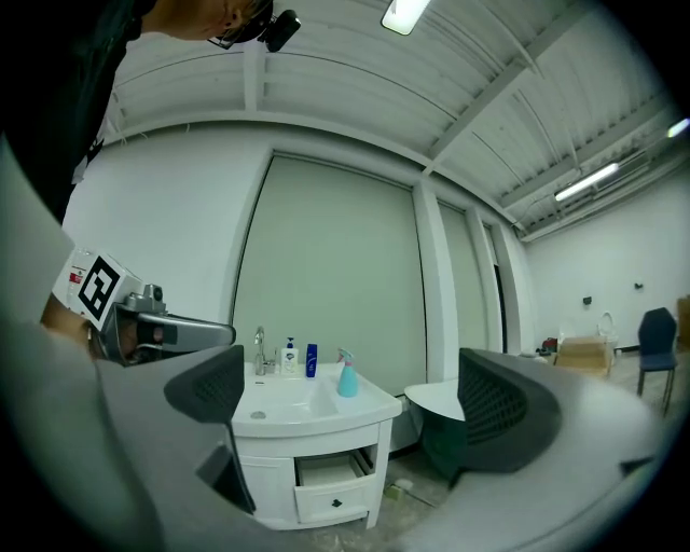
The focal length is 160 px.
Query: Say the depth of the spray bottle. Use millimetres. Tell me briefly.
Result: From the lens, the spray bottle is about 609 millimeters away.
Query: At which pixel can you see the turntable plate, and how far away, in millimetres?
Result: I'd need a view that shows the turntable plate, and this one doesn't.
